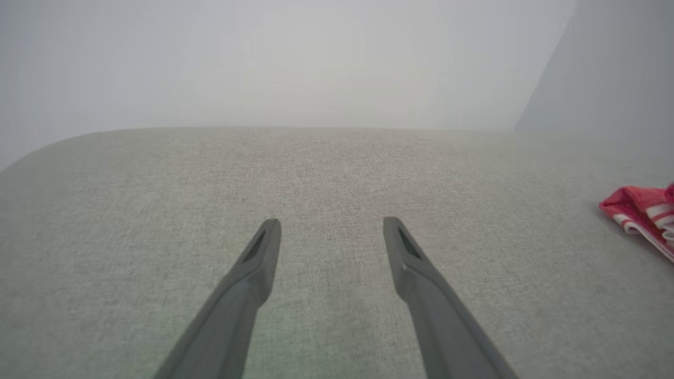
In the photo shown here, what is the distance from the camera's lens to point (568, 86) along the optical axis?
552mm

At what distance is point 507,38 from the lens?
0.513 m

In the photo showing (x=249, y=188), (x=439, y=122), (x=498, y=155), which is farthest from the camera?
(x=439, y=122)

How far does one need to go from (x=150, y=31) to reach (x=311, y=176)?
41.2cm

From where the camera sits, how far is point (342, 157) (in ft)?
0.887

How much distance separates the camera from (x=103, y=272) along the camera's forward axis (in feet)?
0.489

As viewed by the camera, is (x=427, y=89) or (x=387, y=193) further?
(x=427, y=89)

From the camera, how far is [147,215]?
0.188 meters

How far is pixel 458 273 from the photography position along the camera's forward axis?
0.540ft

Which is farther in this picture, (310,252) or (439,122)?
(439,122)

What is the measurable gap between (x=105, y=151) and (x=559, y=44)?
83.9 cm

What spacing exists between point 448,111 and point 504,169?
36.9 centimetres

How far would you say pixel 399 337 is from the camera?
13.3 cm

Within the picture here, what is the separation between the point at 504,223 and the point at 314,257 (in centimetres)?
15.5

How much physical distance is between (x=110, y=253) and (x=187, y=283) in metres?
0.062

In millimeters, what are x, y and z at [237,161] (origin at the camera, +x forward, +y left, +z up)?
(252, 98, 38)

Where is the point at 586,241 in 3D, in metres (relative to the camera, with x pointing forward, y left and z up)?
(0.197, -0.198, -0.033)

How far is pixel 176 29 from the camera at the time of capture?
40.8 centimetres

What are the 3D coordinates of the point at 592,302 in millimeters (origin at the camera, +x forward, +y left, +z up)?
(157, -163, -66)

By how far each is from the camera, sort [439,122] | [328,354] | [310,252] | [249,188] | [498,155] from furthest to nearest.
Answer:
1. [439,122]
2. [498,155]
3. [249,188]
4. [310,252]
5. [328,354]

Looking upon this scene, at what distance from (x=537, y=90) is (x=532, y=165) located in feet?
1.544

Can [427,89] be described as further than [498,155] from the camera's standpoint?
Yes

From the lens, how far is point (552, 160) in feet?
1.007
